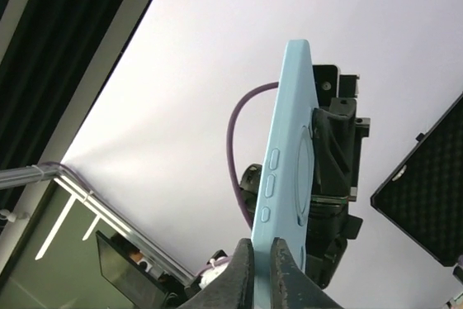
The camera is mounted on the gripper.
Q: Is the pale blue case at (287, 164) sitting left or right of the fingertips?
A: right
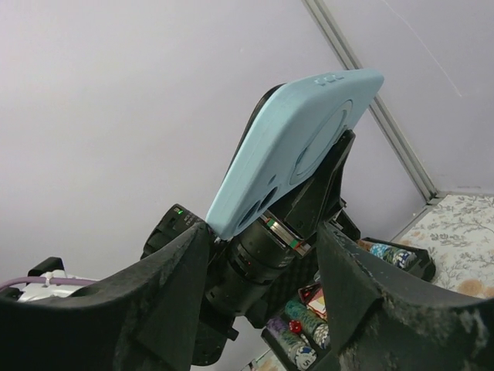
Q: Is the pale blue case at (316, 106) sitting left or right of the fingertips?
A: right
